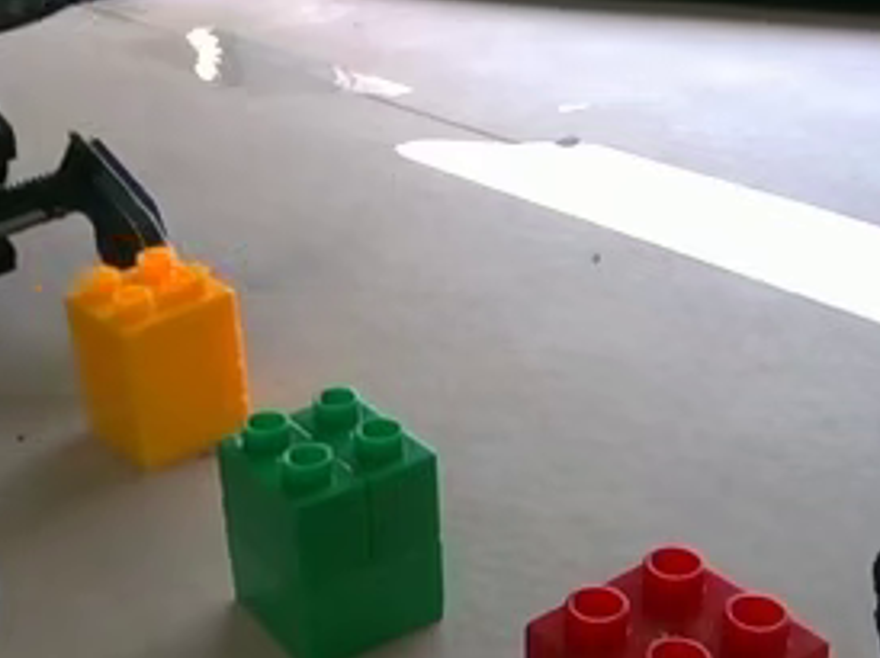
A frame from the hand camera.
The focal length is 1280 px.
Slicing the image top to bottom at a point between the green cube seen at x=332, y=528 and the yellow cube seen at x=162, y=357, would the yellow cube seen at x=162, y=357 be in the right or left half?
left
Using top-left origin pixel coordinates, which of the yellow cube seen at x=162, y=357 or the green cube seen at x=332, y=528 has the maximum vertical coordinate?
the green cube
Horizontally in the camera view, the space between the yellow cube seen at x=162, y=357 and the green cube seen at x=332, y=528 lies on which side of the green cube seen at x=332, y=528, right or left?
left
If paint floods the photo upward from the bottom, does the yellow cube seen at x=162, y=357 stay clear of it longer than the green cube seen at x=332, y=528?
yes
